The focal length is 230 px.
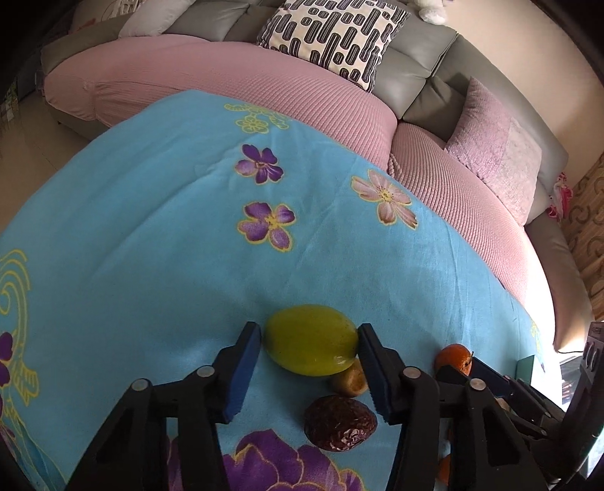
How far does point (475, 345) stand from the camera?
0.19 meters

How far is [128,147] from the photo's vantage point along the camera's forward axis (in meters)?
0.14

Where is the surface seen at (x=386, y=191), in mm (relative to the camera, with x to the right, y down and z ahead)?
(91, -84, 241)

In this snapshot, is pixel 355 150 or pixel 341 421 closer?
pixel 341 421

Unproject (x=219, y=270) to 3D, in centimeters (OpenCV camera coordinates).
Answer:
(-5.1, 0.3, 13.0)

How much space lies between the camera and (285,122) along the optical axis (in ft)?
0.75

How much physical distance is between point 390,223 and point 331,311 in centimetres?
13.8

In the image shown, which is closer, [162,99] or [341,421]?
[341,421]

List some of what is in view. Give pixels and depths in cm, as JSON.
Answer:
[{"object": "blue floral cloth", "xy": [170, 226], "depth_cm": 12.7}, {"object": "wrinkled date", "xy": [339, 422], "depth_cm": 9.1}, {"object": "small brown fruit", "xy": [350, 381], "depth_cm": 11.6}, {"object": "green fruit", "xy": [310, 340], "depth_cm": 10.5}]

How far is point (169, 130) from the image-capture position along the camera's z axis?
161mm

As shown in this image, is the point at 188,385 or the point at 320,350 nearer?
the point at 188,385

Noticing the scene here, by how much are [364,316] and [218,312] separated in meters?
0.10

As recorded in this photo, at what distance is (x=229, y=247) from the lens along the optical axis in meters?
0.14

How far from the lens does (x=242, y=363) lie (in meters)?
0.09

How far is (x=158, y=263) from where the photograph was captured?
0.12m

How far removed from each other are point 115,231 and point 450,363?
0.848 ft

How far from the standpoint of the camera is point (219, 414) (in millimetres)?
62
